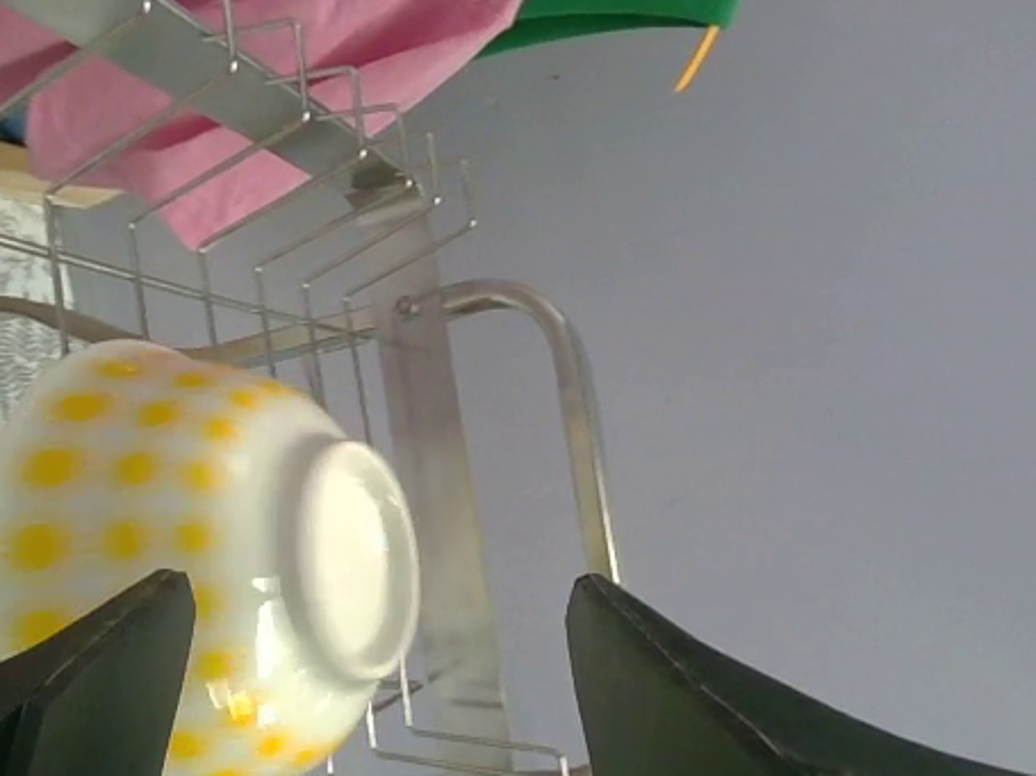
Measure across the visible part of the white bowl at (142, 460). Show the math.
Physical size ≈ 9.9 cm
Edge pixels: (13, 412), (346, 732)
Apparent size = √((346 − 13)² + (732 − 412)²) = 462 px
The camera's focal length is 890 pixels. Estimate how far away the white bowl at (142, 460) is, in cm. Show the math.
Distance = focal length × physical size / apparent size = 890 × 9.9 / 462 = 19.1 cm
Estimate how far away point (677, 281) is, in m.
0.548
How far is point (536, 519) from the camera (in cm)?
62.0
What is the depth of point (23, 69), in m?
0.399
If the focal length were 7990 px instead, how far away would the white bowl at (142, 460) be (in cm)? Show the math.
Distance = focal length × physical size / apparent size = 7990 × 9.9 / 462 = 171.2 cm
